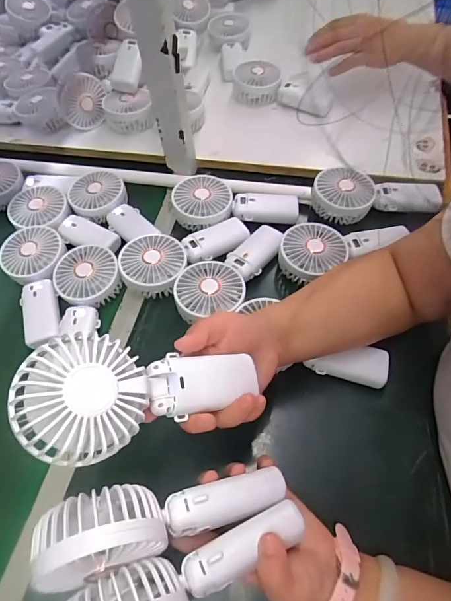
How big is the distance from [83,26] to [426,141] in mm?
660

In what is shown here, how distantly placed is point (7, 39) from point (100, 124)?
15.61 inches

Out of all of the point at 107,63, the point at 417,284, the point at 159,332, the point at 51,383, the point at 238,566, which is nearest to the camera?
the point at 51,383

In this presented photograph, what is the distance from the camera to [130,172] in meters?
0.642

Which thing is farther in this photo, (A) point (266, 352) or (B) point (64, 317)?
(B) point (64, 317)

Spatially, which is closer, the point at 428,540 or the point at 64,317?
the point at 428,540

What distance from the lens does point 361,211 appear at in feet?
1.830

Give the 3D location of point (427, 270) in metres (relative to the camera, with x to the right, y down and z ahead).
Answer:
(0.226, -0.034, 0.443)

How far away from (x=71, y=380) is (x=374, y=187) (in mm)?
496

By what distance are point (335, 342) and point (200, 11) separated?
72.6 cm

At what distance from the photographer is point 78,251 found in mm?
554

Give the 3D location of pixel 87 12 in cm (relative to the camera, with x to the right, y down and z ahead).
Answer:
(-25.7, -53.8, 74.1)

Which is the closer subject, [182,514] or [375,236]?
[182,514]

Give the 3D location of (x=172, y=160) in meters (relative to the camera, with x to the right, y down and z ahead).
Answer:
(-0.084, -0.225, 0.635)

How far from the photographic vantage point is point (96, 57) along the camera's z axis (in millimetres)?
676

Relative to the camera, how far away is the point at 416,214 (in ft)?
1.856

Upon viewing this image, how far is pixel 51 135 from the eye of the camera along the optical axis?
27.36 inches

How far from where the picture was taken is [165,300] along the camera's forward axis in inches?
20.69

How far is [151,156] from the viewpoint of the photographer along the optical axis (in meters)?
0.665

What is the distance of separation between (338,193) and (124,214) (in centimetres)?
31.3

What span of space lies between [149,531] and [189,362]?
0.119 metres

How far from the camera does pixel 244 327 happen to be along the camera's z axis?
353 mm

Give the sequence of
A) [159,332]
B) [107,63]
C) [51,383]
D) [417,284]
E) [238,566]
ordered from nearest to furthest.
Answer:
[51,383] → [238,566] → [417,284] → [159,332] → [107,63]
